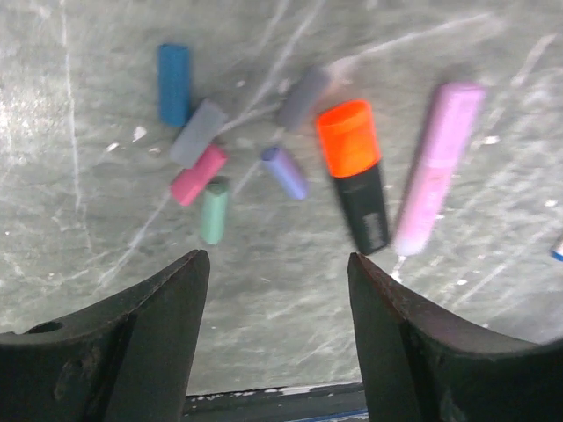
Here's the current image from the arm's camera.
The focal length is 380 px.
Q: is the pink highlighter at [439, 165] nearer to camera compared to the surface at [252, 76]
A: No.
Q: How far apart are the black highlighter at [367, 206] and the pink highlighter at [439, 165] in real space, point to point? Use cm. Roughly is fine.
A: About 5 centimetres apart.
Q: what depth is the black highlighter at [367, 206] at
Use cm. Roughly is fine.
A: Estimated at 21 centimetres.
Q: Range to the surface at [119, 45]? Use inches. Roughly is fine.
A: Approximately 6 inches.
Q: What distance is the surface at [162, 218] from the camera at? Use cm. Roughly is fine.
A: Maybe 20 centimetres.
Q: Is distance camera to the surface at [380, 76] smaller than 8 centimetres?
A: No.
